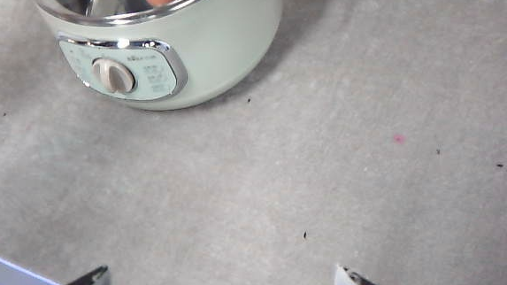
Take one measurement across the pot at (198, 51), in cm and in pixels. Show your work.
Actual size ~ 20.0 cm
Edges: (61, 50), (267, 50)
Size in the image = 267 - 61 = 206 px
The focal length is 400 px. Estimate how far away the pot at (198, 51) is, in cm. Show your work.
Distance = focal length * actual size / size in the image = 400 * 20.0 / 206 = 38.8 cm
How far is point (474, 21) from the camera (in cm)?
42.3
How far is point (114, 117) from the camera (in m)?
0.454
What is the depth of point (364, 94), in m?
0.411
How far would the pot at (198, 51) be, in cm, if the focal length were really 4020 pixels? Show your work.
Distance = focal length * actual size / size in the image = 4020 * 20.0 / 206 = 390.3 cm
